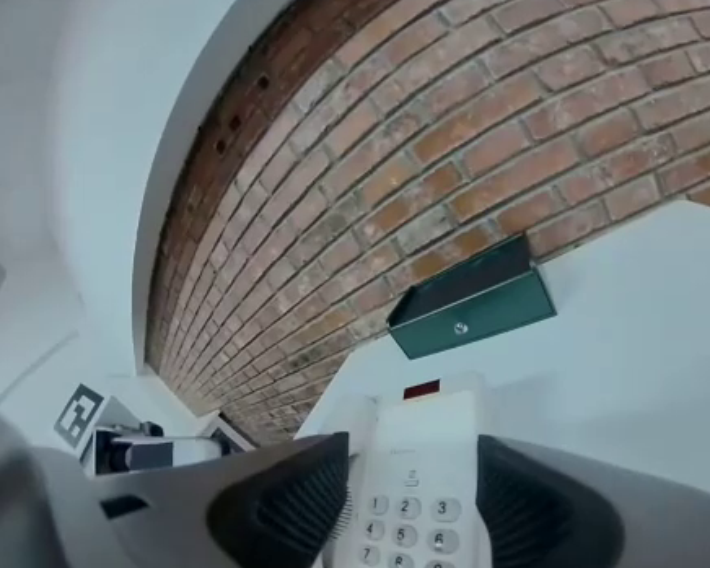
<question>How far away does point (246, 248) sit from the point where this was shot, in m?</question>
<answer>0.685 m or so.</answer>
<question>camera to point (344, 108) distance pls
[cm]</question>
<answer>42.6 cm or so.</answer>
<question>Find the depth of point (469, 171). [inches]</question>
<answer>Its depth is about 14.7 in.</answer>
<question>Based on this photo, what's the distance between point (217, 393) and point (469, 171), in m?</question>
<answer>Approximately 1.622 m.</answer>
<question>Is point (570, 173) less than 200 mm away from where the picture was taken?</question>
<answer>No.</answer>
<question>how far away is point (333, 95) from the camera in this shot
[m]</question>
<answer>About 0.425 m.</answer>
